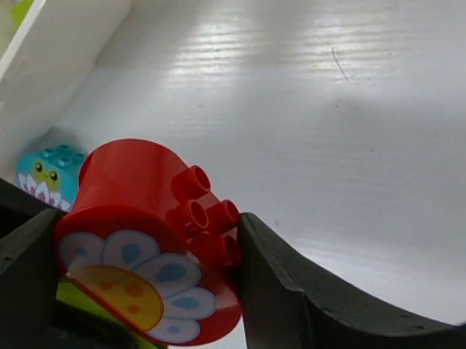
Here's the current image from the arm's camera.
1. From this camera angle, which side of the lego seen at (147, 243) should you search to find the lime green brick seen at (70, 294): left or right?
Left.
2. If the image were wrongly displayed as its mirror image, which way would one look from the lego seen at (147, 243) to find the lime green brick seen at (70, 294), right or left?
Right.
